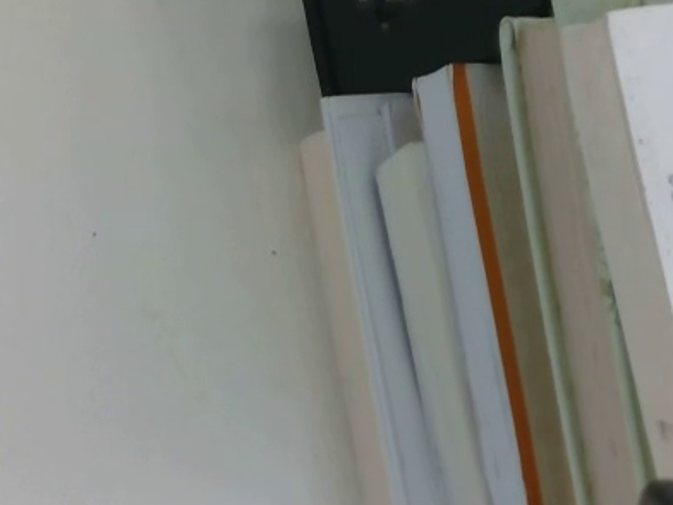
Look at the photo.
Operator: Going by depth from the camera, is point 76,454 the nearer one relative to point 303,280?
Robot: yep
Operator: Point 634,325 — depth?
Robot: approximately 241 mm
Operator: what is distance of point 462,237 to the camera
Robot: approximately 289 mm
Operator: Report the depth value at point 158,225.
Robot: approximately 317 mm
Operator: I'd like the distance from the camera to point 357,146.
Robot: approximately 310 mm
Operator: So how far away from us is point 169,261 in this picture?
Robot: approximately 317 mm
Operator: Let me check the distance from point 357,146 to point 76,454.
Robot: approximately 121 mm
